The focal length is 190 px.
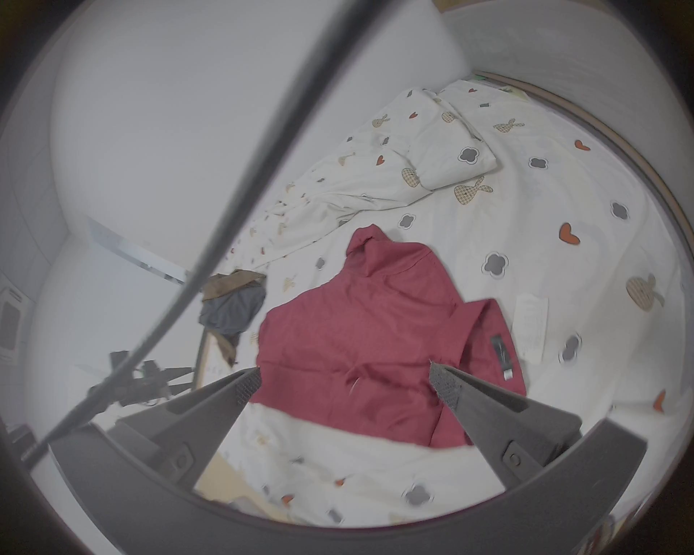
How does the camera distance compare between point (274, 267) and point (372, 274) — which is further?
point (274, 267)

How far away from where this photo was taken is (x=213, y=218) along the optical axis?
1.23 meters

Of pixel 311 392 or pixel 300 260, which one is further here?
pixel 300 260

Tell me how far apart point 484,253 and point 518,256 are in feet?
0.19

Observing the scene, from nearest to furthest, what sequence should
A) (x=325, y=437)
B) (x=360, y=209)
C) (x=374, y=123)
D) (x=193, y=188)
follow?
(x=325, y=437)
(x=360, y=209)
(x=374, y=123)
(x=193, y=188)

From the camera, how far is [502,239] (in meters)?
0.26

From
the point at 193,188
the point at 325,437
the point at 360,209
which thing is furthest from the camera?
the point at 193,188

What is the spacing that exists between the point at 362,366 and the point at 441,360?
0.14 metres

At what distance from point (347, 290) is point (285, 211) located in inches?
22.96

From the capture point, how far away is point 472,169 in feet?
1.01

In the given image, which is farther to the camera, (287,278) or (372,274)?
(287,278)

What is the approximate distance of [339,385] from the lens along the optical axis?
33.2 centimetres

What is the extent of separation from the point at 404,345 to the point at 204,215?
1616 millimetres

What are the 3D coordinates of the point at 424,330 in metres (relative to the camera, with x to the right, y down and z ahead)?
(0.123, 0.084, 0.280)

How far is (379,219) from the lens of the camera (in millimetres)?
488

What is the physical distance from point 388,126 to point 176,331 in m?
3.59

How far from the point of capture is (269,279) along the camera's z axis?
80.2cm

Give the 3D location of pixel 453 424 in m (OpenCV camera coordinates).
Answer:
(0.135, 0.185, 0.179)

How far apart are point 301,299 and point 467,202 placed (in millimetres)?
483

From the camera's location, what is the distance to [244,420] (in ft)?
1.57

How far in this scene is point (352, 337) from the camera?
0.38 metres

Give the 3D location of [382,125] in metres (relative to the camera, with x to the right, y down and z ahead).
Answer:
(0.151, -0.638, 0.644)

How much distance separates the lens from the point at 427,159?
37.7 centimetres
